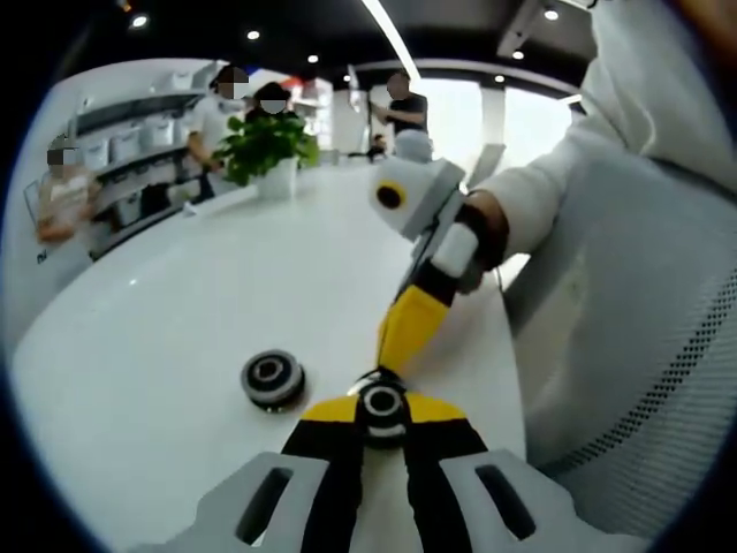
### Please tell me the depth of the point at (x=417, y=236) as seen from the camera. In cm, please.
21.7 cm.

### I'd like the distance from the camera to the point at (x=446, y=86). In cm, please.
363.7 cm.

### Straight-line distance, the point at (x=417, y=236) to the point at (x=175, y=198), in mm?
2448 mm.

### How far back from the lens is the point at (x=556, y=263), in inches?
7.4 in.

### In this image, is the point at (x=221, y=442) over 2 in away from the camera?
Yep.

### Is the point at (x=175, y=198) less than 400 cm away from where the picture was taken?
Yep.

